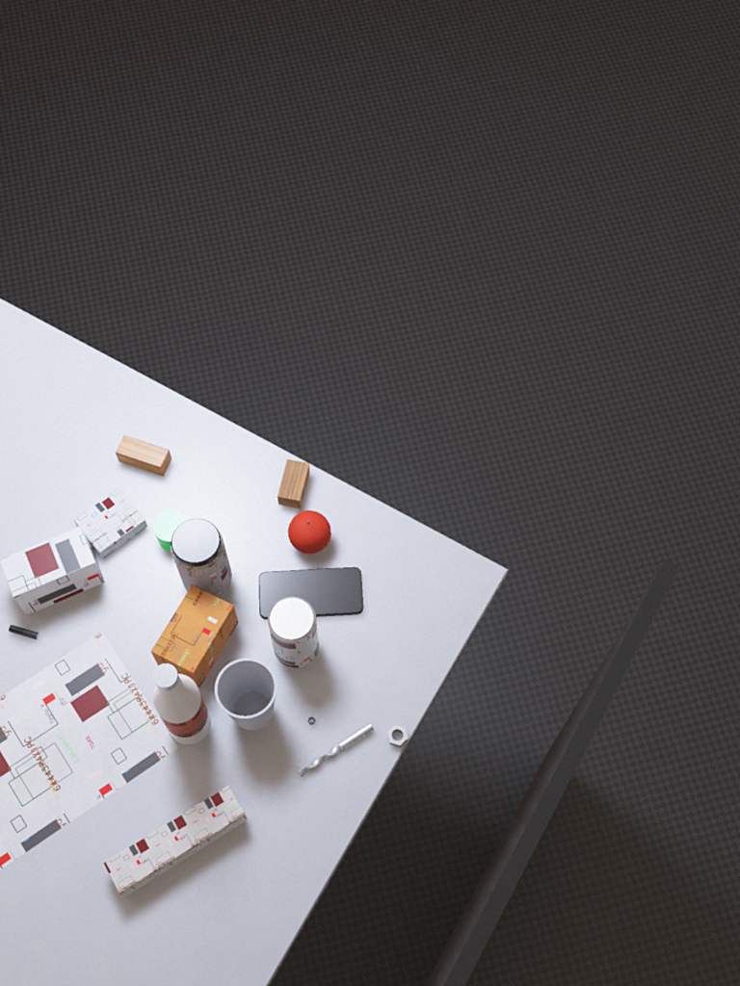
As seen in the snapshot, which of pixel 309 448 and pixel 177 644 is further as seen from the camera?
pixel 309 448

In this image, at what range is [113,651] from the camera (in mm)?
1711

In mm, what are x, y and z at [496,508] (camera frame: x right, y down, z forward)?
(291, 36, 2716)

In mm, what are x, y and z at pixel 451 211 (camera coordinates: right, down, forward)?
(212, -734, 3084)

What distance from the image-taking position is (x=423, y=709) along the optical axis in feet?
5.502

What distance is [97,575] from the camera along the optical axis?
1.726 metres

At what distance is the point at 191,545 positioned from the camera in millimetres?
1633

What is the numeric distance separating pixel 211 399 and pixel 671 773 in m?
1.344

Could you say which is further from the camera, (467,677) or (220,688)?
(467,677)

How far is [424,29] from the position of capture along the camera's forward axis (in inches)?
132.41

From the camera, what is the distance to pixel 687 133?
320.4 cm

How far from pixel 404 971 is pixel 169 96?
2314 mm

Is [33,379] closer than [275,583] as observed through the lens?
No

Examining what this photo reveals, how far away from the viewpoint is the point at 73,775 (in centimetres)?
163.3

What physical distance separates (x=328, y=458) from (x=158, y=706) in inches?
51.46

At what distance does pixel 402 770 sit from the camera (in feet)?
8.058

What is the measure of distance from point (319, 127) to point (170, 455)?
1669mm
